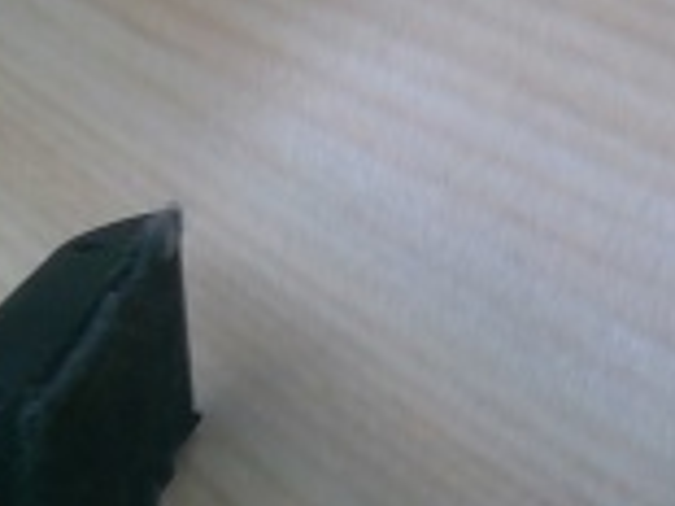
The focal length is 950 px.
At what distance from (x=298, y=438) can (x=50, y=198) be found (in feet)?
0.150

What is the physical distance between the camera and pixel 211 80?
13.2 cm

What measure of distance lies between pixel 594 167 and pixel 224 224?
48 mm

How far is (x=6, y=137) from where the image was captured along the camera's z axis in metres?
0.130

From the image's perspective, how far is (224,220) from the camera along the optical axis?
12.2cm

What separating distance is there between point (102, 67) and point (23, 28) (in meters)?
0.014

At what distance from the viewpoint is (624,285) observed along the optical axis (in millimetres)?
113

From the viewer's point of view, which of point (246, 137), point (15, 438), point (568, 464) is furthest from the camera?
point (246, 137)

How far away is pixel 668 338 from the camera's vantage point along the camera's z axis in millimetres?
110

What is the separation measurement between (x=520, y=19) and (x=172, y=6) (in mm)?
50

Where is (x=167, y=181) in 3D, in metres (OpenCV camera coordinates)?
(-0.022, -0.009, 0.125)

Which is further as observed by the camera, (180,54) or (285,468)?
(180,54)

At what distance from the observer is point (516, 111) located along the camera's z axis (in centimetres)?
12.6

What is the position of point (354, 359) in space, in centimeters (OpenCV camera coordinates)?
(0.2, 1.2, 11.2)

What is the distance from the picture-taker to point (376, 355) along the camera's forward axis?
112 millimetres

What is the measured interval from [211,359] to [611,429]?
0.047 meters

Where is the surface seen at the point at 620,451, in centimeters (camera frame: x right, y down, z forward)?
(3.2, 2.2, 10.5)

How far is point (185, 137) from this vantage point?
12.8cm

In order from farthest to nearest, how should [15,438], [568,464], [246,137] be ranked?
1. [246,137]
2. [568,464]
3. [15,438]

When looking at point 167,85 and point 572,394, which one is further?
point 167,85

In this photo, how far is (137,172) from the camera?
0.413 ft

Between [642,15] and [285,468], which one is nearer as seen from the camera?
[285,468]
